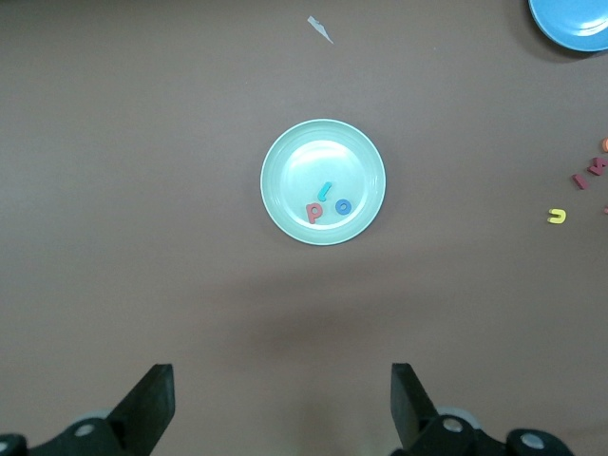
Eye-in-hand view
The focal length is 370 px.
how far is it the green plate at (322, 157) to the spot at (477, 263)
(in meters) approximately 0.317 m
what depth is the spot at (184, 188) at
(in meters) approximately 0.611 m
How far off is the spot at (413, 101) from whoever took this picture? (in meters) approximately 0.586 m
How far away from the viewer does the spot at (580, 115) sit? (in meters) approximately 0.586 m
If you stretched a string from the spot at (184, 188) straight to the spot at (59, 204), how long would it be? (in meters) approximately 0.218 m
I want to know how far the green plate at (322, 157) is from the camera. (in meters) approximately 0.596 m
